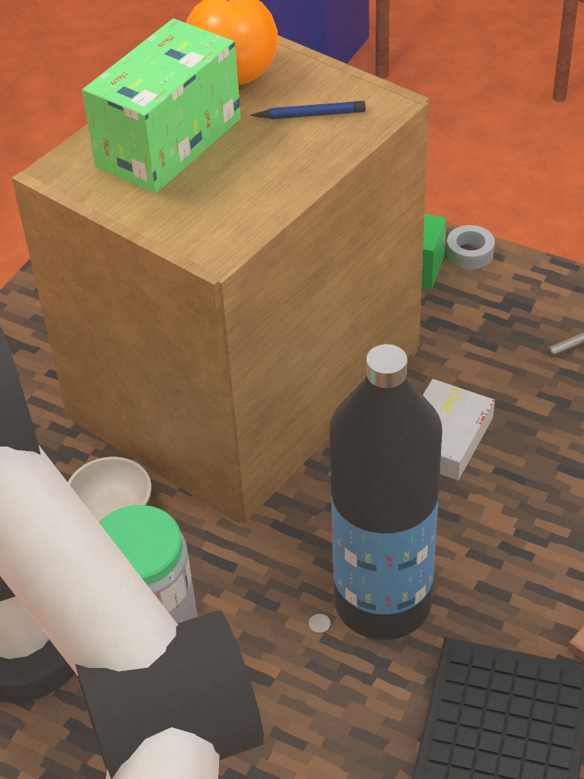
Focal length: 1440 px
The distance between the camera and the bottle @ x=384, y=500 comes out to 1.12 m.
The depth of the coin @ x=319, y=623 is 1.28 m.
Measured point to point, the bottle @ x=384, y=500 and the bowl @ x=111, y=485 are 0.36 m apart.
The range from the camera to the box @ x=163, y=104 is 1.16 m.
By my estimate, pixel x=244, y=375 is 1.23 m from the camera.
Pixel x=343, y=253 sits 1.28 m from the camera.
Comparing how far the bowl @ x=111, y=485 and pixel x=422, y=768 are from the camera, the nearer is pixel x=422, y=768.
